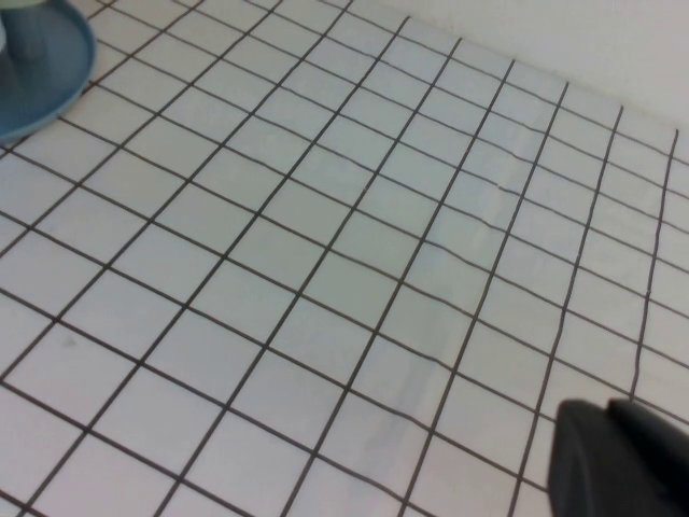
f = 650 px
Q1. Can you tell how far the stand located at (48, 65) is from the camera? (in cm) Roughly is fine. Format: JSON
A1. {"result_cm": 44}

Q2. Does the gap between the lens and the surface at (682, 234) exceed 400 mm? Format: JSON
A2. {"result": true}

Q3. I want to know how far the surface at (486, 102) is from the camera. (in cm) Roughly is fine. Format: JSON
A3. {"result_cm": 52}

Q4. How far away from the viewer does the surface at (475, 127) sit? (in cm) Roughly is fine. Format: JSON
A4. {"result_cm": 50}

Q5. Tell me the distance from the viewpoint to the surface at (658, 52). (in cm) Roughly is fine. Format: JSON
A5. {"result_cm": 52}

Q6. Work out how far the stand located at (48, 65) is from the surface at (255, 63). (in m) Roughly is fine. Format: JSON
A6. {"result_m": 0.14}

